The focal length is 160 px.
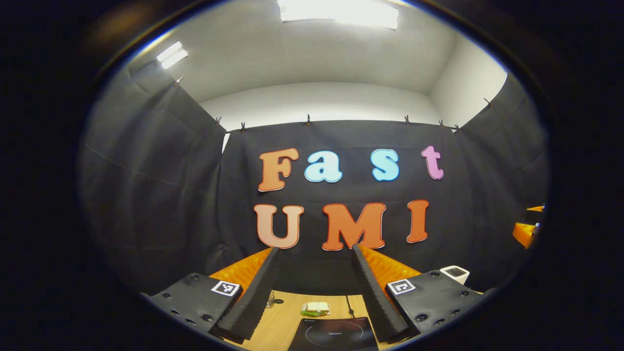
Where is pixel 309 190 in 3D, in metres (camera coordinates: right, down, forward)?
(-0.014, 0.088, 0.883)

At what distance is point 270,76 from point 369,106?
5.894 ft

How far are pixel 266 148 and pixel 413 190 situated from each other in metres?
1.026

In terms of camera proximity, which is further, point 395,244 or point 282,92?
point 282,92

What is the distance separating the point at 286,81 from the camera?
7.556 ft

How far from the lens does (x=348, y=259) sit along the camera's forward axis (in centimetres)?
71.5

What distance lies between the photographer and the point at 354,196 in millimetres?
833

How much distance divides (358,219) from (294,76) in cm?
272.5

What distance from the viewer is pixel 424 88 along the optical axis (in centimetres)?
206.2

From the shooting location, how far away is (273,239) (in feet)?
2.646

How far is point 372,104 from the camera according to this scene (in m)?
2.125

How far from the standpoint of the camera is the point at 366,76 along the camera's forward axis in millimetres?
2108

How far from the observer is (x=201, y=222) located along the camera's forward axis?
0.643 meters

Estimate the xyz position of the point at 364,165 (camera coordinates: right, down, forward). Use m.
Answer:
(0.319, -0.075, 0.899)

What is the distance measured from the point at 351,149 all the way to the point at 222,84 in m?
2.827

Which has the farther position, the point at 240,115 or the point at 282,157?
the point at 240,115

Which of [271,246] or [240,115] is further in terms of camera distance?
[240,115]
